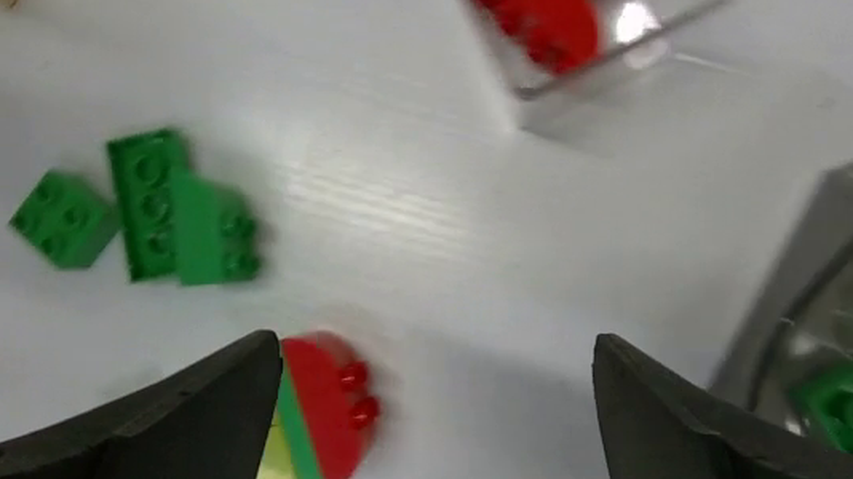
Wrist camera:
Which direction in the camera image, left or right, would you advise sending the gripper so it ends up farther from the green brick at [147, 158]?
=> right
Would the centre of the photo get closer to the green brick at [147, 158] if the green brick at [147, 158] were nudged slightly leftward?
=> no
Measured horizontally, which side edge of the photo is a longer distance from the green lego at [63, 219]: right or left?
=> right
